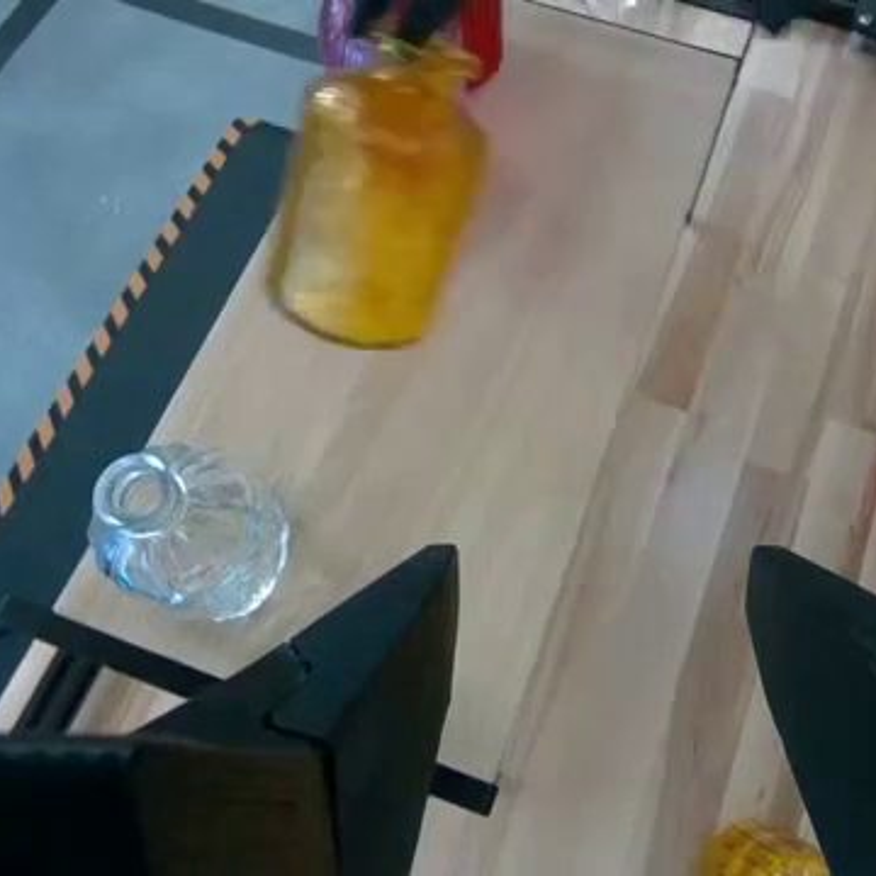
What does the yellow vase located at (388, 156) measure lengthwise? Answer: 3.7 inches
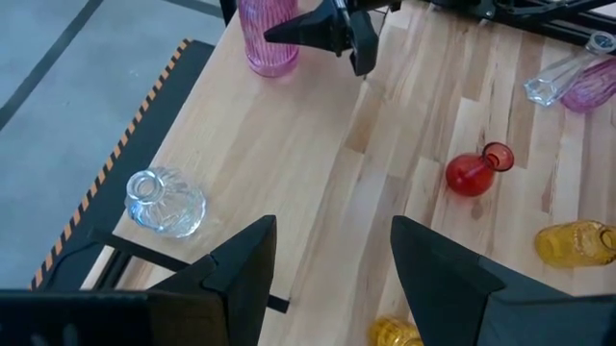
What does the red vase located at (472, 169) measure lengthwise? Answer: 4.0 inches
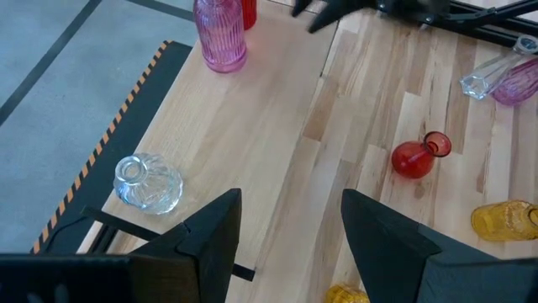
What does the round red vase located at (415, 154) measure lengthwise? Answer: 4.0 inches
